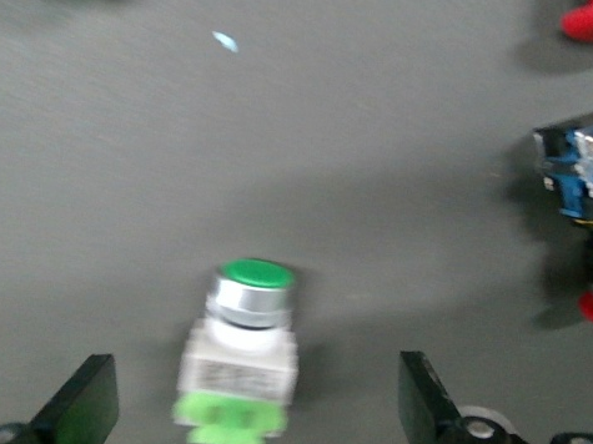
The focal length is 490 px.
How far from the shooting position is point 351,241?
7.41 inches

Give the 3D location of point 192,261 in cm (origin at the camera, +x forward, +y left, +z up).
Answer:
(18.7, 4.0, -1.5)

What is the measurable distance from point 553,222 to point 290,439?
0.139m

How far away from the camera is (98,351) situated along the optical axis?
0.194 metres

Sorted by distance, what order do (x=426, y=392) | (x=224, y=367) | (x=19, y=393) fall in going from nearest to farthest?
(x=426, y=392), (x=224, y=367), (x=19, y=393)

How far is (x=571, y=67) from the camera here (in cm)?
17.7

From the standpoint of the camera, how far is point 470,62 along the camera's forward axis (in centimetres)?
17.4

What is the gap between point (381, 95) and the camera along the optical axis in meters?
0.176

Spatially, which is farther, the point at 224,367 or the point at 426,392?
the point at 224,367

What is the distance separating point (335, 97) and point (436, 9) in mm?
47

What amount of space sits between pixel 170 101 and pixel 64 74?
1.52 inches

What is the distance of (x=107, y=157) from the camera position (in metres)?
0.176

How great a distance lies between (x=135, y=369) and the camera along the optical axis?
19.6 cm

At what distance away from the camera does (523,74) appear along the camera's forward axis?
176 millimetres

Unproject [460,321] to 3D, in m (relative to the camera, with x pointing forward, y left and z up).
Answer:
(0.198, -0.066, -0.040)

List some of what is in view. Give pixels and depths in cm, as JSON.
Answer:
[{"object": "green-capped button", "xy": [239, 359], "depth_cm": 16.8}]

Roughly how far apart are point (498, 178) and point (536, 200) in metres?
0.018

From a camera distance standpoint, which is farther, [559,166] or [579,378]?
[579,378]
